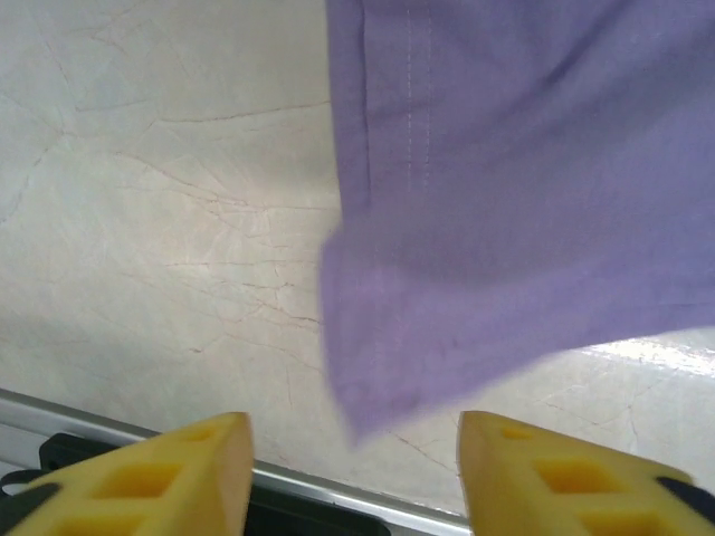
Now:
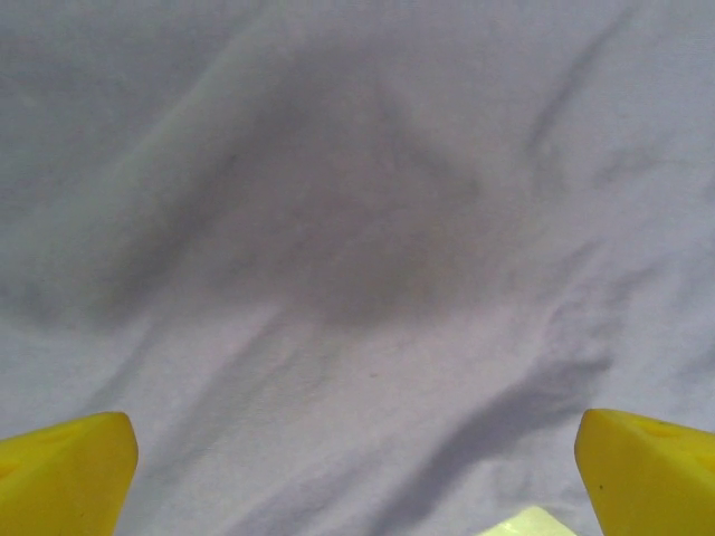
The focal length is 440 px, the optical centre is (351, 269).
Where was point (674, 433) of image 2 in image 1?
on the gripper
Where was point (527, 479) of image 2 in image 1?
out of view
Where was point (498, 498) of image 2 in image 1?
out of view
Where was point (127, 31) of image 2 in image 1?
out of view
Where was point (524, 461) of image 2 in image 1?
out of view
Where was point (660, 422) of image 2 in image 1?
on the gripper
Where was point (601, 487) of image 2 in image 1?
on the gripper
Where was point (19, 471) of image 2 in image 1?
on the gripper
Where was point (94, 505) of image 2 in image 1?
on the gripper
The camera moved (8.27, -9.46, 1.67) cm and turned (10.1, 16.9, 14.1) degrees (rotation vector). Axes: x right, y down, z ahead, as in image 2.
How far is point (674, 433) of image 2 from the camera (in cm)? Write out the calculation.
Match in image 1: it moves with the camera, so can't triangulate
Estimated depth ≈ 7.8 cm
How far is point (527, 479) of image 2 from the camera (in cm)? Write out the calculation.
Match in image 1: out of view, so can't triangulate
Estimated depth ≈ 16.9 cm
